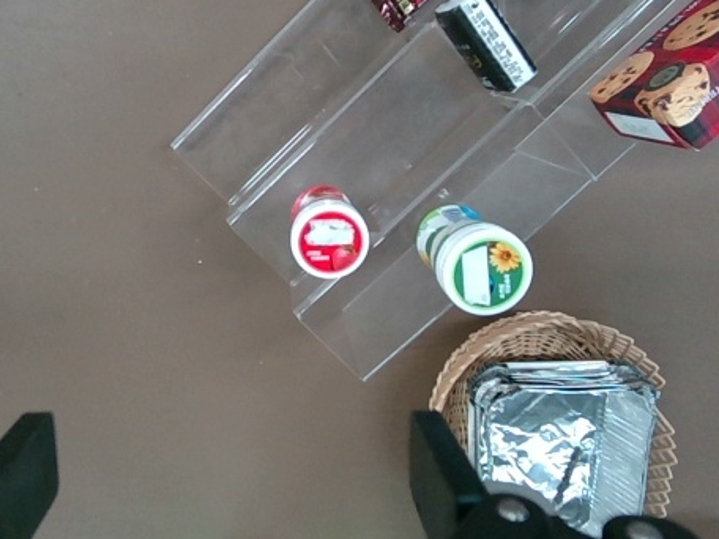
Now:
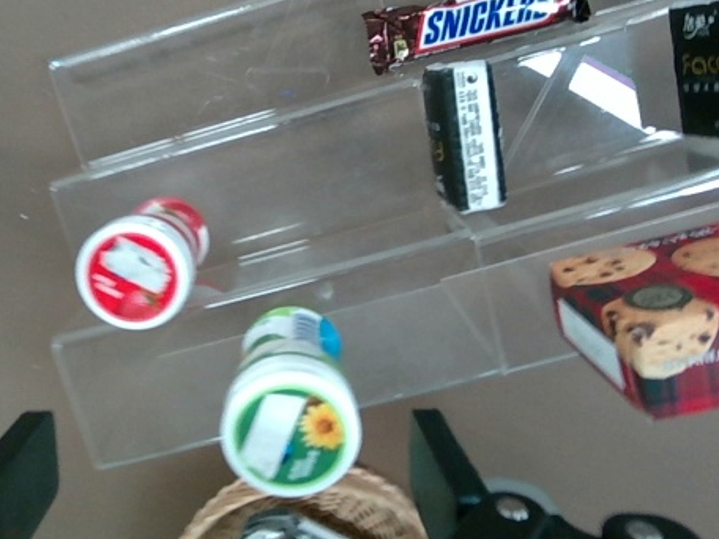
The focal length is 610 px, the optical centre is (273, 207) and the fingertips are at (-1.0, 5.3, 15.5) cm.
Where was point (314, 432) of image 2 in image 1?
[501, 262]
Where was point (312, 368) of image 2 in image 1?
[478, 227]
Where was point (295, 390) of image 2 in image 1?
[477, 244]
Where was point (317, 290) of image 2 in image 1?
[438, 195]
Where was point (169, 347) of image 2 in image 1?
[369, 279]
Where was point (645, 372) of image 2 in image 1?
[679, 123]
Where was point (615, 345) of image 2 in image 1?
[653, 118]
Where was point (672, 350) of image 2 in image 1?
[688, 102]
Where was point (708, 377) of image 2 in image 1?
[718, 106]
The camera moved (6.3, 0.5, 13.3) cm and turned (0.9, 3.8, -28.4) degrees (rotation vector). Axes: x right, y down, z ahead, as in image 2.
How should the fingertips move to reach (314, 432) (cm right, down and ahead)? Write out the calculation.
In image 1: (501, 262)
Lens distortion: small
Without the rotation = (501, 262) rotated by (-0.9, -3.8, 28.4) degrees = (404, 361)
Disparity in x = 404 − 314 = 90 px
Pixels from centre = 404 − 273 = 131 px
Depth = (focal length × move right − pixels from centre × move ahead) / disparity = (610 × 6.3 − 131 × 13.3) / 90 = (3843 − 1742.3) / 90 = 2100.7 / 90 = 23.3 cm
Right of the camera = (x − centre x) × depth / focal length = (314 − 273) × 23.3 / 610 = 1.6 cm
Down from the camera = (y − centre y) × depth / focal length = (432 − 207) × 23.3 / 610 = 8.6 cm
From the fingertips = (right, down, depth) − fingertips = (1.6, 8.6, 23.3) − (-1.0, 5.3, 15.5) = (2.6, 3.3, 7.8) cm
If I closed now, would that point be between the fingertips? no
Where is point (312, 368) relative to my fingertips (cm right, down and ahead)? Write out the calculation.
In image 1: (478, 227)
Lens distortion: small
Without the rotation = (478, 227) rotated by (-0.9, -3.8, 28.4) degrees = (400, 320)
Disparity in x = 400 − 312 = 88 px
Pixels from centre = 400 − 273 = 127 px
Depth = (focal length × move right − pixels from centre × move ahead) / disparity = (610 × 6.3 − 127 × 13.3) / 88 = (3843 − 1689.1) / 88 = 2153.9 / 88 = 24.5 cm
Right of the camera = (x − centre x) × depth / focal length = (312 − 273) × 24.5 / 610 = 1.6 cm
Down from the camera = (y − centre y) × depth / focal length = (368 − 207) × 24.5 / 610 = 6.5 cm
From the fingertips = (right, down, depth) − fingertips = (1.6, 6.5, 24.5) − (-1.0, 5.3, 15.5) = (2.6, 1.2, 9.0) cm
If I closed now, would that point be between the fingertips? no
